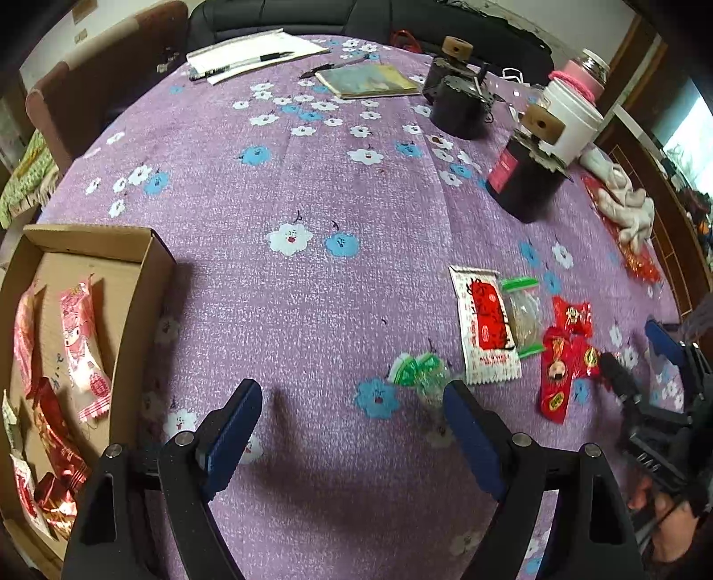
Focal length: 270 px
- For the surface at (477, 277) and the surface at (127, 366), which is farther from the camera?
- the surface at (477, 277)
- Give me the depth of the surface at (329, 356).
- ~14.2 centimeters
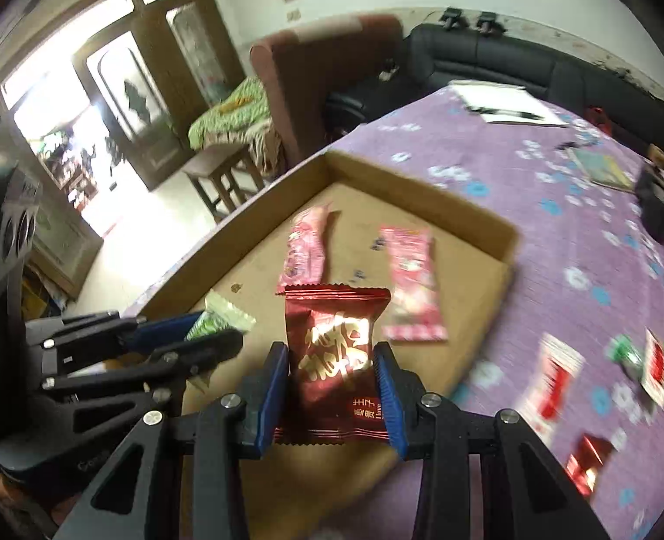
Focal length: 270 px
- For the surface at (190, 73) and the surface at (218, 89), which is farther from the camera?
- the surface at (218, 89)
- Give me the depth of the surface at (327, 127).
- ~125.8 centimeters
